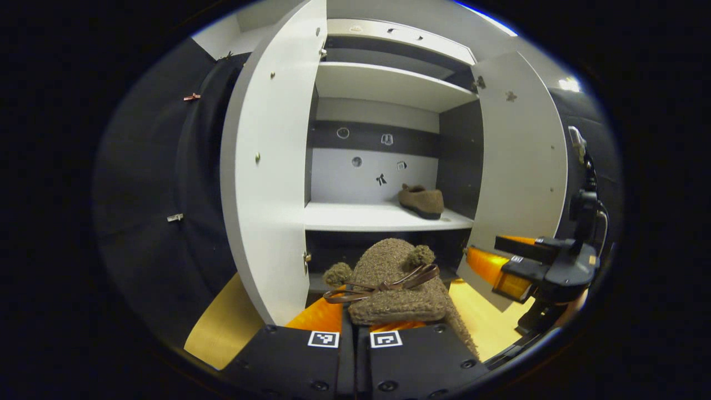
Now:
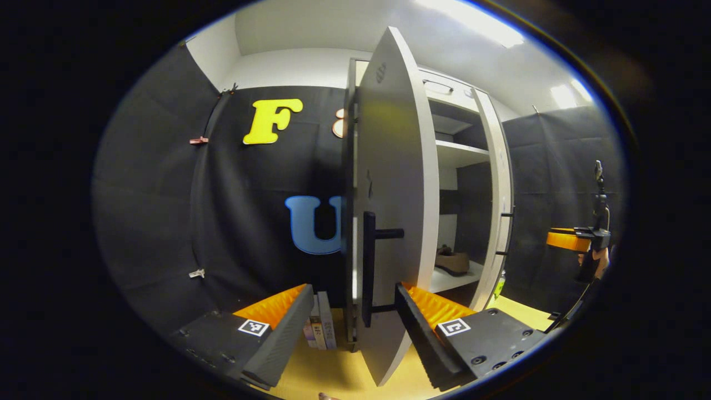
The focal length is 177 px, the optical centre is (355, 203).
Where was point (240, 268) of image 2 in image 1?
[217, 212]
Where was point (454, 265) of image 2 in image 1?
[423, 204]
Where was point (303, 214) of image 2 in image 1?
hidden
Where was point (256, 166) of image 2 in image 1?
hidden
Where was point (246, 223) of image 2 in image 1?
hidden
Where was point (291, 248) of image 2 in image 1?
hidden
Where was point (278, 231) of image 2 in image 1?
hidden
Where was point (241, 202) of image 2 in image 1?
hidden
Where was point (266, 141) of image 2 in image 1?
hidden
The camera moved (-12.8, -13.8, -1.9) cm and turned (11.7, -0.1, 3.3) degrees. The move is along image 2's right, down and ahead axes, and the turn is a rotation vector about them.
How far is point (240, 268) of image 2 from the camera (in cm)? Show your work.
In image 1: (217, 212)
Lens distortion: too large to triangulate
Estimated depth ≈ 73.1 cm
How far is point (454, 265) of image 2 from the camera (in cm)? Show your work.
In image 1: (423, 204)
Lens distortion: too large to triangulate
Estimated depth ≈ 46.9 cm
